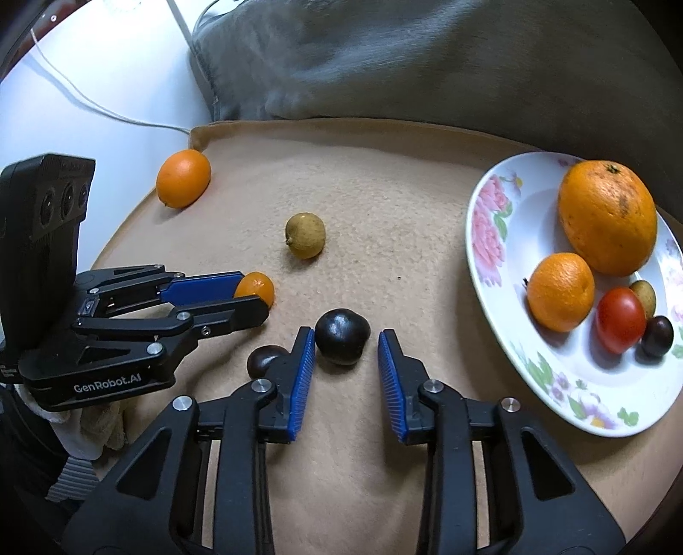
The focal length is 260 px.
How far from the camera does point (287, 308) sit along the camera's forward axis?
15.3 centimetres

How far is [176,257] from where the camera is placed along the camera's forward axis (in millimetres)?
216

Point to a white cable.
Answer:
[106, 111]

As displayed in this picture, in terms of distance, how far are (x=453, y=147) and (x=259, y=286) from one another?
0.178 m

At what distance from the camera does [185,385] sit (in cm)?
13.8

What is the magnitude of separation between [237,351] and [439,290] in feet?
0.399

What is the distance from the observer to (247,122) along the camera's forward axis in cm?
30.0

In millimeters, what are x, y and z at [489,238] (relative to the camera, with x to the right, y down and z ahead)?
(72, -15, 115)

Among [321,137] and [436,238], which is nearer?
[436,238]

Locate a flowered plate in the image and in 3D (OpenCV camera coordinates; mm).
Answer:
[490,238], at (73, -15, 115)

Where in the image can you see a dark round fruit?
[342, 335]

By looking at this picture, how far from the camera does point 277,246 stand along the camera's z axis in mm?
184

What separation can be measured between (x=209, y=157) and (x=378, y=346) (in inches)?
13.99

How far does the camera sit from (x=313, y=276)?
0.527ft

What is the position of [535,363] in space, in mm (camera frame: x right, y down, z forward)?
(74, 36, 76)

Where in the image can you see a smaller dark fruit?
[265,360]

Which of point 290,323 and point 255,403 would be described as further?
point 290,323

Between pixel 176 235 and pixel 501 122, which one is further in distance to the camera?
pixel 176 235

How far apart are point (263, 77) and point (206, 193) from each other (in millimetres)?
158

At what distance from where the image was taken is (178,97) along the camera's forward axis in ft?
0.932

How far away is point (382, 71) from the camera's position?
0.159 metres
